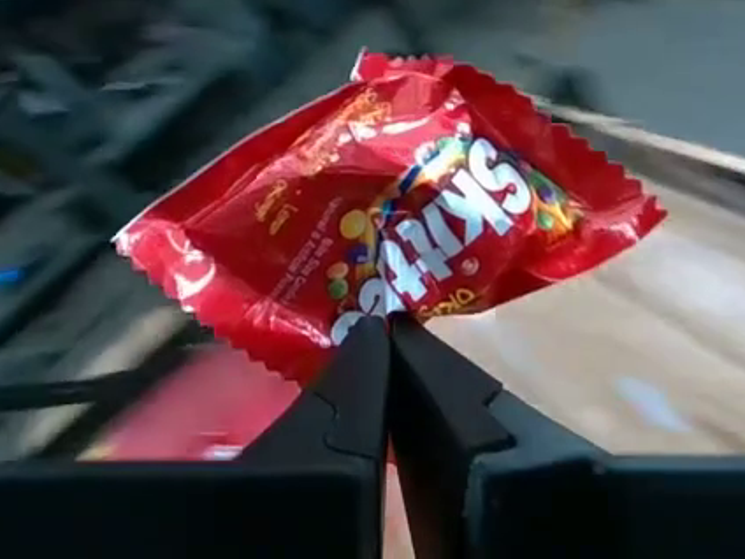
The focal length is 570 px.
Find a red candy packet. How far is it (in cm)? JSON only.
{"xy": [415, 199], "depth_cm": 11.2}
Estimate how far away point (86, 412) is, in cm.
70.8
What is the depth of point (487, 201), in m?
0.11
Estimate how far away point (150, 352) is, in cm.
70.5
